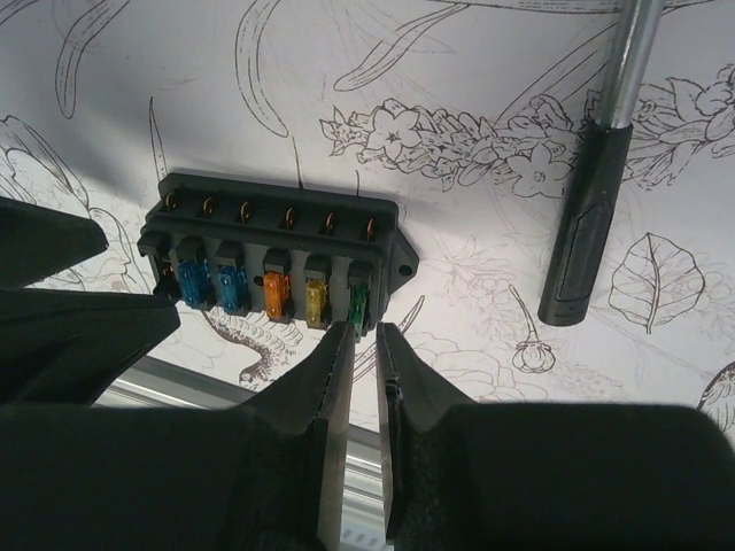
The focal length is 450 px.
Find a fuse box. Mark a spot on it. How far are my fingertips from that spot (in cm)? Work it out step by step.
Where the fingertips would meet: pixel (353, 332), depth ~ 14.9 cm
Fuse box: pixel (319, 258), depth ~ 15.8 cm
Ahead = object depth - fingertip depth = 15.8 - 14.9 = 0.9 cm
Right of the fingertips ~ -1.2 cm
Down from the fingertips ~ -2.5 cm
Distance = sqrt(ahead**2 + right**2 + down**2) = sqrt(0.9**2 + (-1.2)**2 + (-2.5)**2) = 2.9 cm
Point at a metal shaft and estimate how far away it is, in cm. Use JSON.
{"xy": [636, 23], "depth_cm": 11.4}
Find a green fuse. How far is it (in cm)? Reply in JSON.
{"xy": [358, 293], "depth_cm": 15.8}
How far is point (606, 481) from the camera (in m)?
0.031
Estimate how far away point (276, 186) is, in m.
0.175
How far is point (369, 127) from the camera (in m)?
0.155
